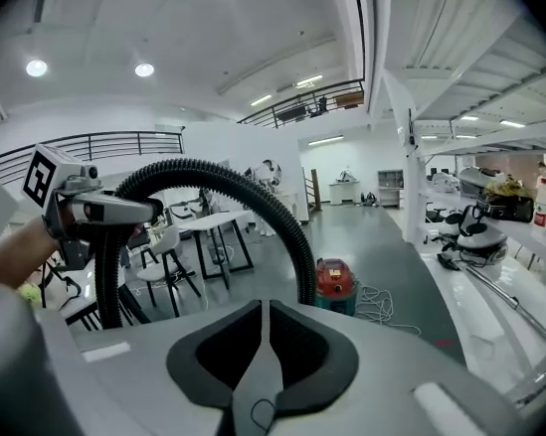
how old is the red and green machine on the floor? can't tell from the photo
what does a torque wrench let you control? how tightly a bolt is fastened
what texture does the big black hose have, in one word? ribbed
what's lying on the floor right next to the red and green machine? a tangled white cord
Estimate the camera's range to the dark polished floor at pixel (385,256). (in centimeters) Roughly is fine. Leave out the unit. 155
